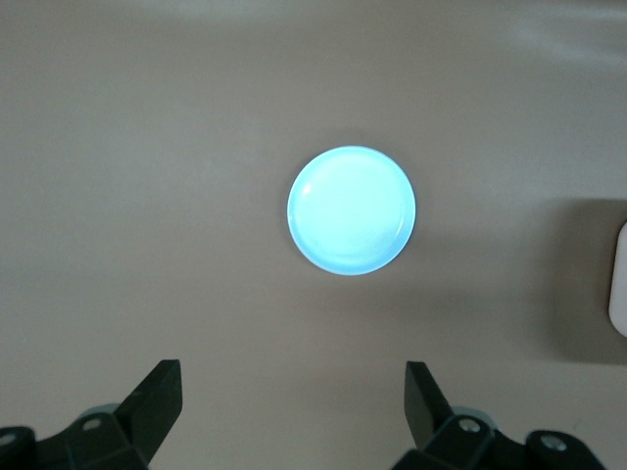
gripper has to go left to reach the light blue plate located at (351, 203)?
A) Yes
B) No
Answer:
B)
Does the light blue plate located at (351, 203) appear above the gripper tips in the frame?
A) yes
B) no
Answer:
A)
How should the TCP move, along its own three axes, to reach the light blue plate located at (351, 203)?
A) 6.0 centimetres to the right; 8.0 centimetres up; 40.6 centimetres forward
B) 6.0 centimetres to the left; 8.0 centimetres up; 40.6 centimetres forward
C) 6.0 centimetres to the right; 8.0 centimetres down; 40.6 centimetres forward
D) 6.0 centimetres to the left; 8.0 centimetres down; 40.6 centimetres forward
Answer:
A)
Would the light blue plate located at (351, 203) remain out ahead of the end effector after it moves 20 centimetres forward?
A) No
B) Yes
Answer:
B)
